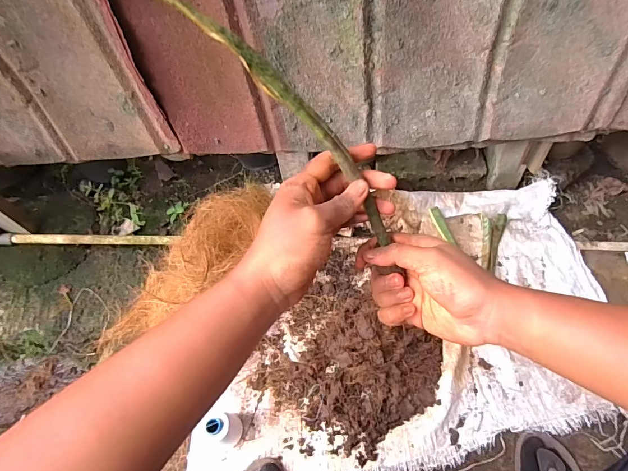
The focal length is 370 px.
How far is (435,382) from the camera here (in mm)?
696

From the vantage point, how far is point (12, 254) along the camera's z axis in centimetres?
90.0

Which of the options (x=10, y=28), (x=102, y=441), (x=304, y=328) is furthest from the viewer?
(x=304, y=328)

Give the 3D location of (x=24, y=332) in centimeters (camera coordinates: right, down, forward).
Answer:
(-63.9, 21.4, 85.9)

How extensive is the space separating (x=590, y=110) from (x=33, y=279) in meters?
1.214

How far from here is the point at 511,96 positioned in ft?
1.995

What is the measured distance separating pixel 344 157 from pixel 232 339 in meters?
0.171

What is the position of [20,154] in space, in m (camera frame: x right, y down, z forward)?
(-0.584, -0.163, 0.763)

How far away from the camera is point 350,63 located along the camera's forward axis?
1.896ft

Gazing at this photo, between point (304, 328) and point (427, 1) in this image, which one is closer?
point (427, 1)

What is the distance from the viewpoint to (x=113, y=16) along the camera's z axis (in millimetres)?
538

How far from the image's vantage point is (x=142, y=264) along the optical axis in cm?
90.0

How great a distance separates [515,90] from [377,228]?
17.91 inches

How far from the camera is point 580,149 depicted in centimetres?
85.7

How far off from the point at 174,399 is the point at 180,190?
33.54 inches

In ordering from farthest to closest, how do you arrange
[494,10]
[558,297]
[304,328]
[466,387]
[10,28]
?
1. [304,328]
2. [466,387]
3. [10,28]
4. [494,10]
5. [558,297]

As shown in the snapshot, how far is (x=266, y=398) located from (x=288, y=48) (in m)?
0.628

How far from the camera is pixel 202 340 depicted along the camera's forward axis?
0.832 ft

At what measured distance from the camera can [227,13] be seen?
1.722ft

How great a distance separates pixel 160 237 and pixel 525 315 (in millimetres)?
797

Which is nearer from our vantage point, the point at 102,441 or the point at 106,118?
the point at 102,441

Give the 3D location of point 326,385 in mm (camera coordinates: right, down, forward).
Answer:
(26, 284, 704)
